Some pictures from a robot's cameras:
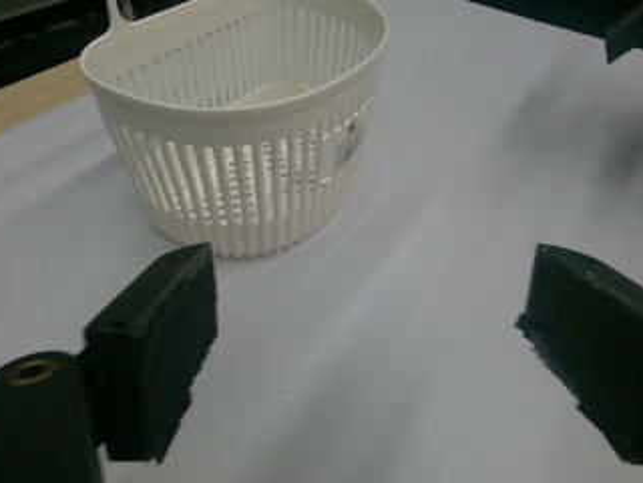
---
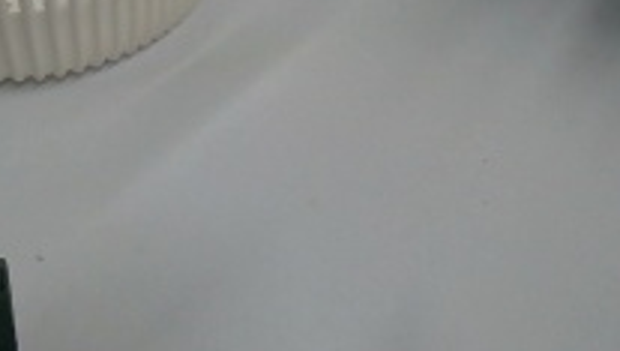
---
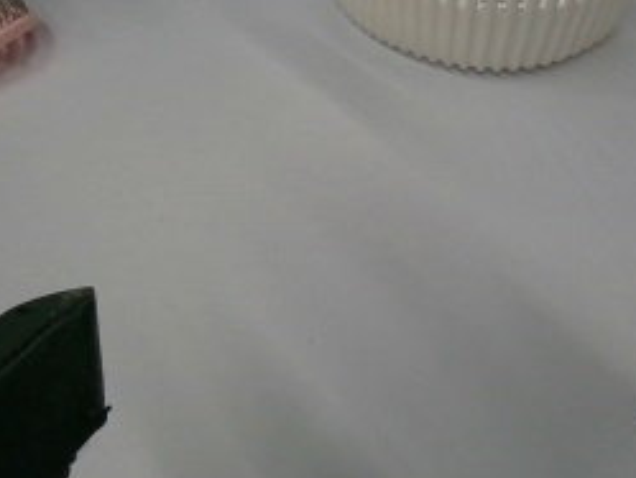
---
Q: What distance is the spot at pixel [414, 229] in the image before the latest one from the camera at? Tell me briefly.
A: 0.221 meters, roughly.
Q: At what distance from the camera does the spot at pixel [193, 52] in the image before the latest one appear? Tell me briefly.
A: Approximately 0.272 meters.
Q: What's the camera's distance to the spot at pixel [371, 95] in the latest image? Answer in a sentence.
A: Its depth is about 0.247 meters.
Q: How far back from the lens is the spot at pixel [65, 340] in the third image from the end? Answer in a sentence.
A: Its depth is about 0.216 meters.
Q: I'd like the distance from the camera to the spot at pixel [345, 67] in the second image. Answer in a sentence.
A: That's 0.282 meters.
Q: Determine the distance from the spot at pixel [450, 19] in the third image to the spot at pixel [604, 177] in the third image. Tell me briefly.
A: About 0.089 meters, straight-line.
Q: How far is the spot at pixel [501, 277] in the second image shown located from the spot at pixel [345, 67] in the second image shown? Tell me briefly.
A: Best guess: 0.115 meters.
